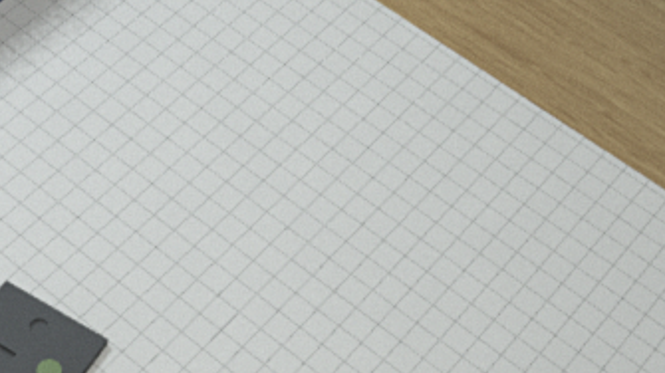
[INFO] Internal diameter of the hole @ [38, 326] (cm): 1.5 cm
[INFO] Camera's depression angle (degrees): 55°
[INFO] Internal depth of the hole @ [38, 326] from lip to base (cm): 0.3 cm
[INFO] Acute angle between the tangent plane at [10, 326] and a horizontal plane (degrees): 0°
